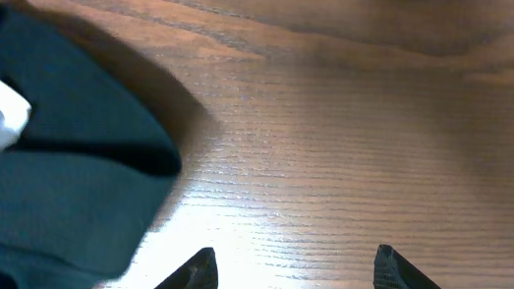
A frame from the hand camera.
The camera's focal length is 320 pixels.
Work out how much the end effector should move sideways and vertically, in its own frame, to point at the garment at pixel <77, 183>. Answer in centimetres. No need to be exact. Move 13 cm to the left and 2 cm down.
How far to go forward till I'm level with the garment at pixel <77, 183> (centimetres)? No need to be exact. About 9 cm.
